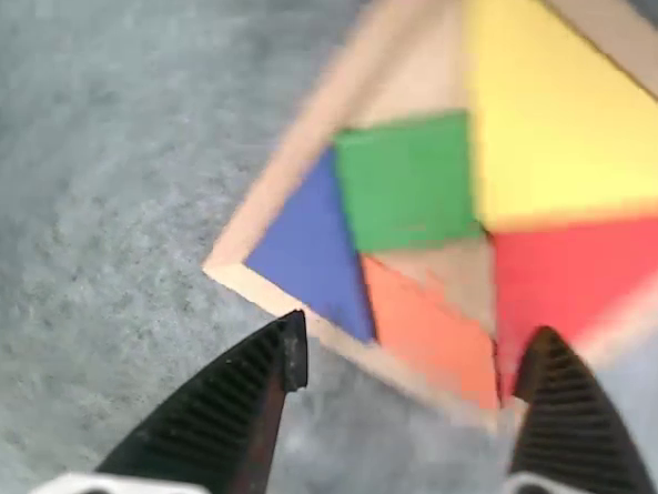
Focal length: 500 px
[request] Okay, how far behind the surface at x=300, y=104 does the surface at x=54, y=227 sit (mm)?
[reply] Approximately 28 mm.
